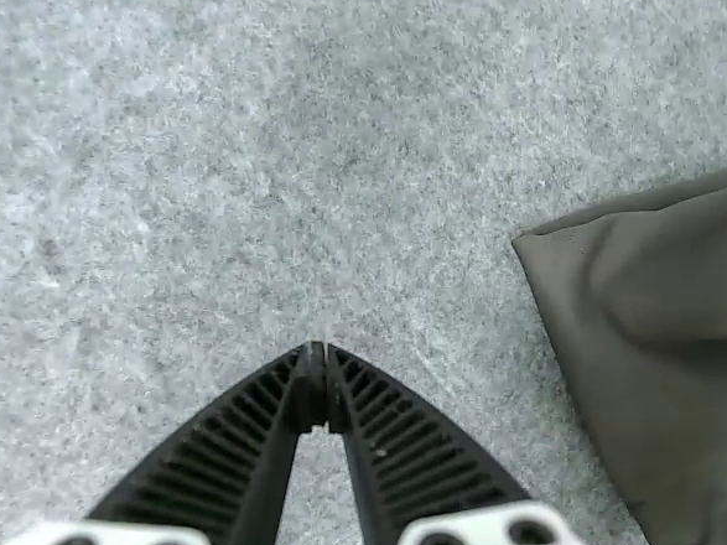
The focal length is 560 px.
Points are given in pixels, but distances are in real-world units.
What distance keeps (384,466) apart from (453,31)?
20.0 cm

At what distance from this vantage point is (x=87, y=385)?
21.2 centimetres

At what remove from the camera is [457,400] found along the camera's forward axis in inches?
9.15

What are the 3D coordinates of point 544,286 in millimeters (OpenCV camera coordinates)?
(75, 6, 236)

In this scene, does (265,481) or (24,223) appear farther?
(24,223)

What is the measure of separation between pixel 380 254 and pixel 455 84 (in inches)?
3.06

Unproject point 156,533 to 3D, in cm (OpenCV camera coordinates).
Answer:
(-2.7, 3.3, 7.2)

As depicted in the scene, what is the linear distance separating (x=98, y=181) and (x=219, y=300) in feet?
0.212

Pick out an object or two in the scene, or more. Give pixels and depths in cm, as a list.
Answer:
- olive shirt (659, 336): 23.6 cm

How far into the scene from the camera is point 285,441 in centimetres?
10.8

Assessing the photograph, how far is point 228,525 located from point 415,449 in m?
0.031

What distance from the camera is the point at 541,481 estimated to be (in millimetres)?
237

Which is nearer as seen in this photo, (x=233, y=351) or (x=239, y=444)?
(x=239, y=444)

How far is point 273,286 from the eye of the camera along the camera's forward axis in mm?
222

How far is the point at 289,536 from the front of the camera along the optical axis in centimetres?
22.1

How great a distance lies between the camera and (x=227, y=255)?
0.220 metres

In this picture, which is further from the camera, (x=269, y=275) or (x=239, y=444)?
(x=269, y=275)

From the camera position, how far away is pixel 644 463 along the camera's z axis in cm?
23.8
